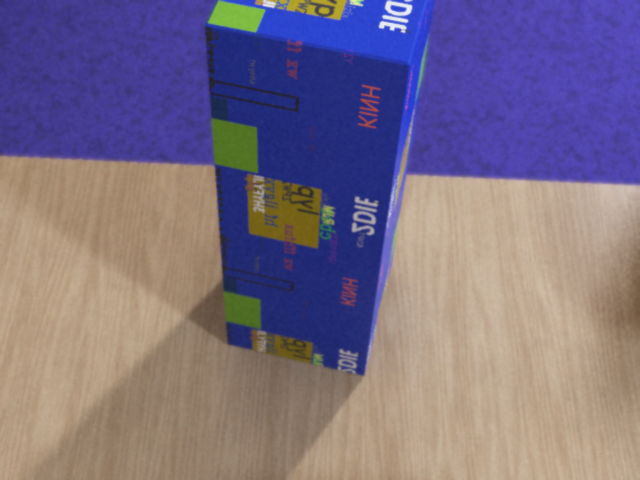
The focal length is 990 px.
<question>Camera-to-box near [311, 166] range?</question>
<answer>Roughly 36.5 cm from the viewpoint.</answer>
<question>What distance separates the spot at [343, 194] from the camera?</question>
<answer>That's 37.3 cm.</answer>
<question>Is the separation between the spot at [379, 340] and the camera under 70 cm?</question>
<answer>yes</answer>
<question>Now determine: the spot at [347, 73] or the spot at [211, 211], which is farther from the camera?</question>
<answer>The spot at [211, 211] is further.</answer>
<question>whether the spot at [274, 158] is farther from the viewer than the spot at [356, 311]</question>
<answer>no</answer>
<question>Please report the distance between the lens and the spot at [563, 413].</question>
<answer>Depth: 46.6 cm.</answer>
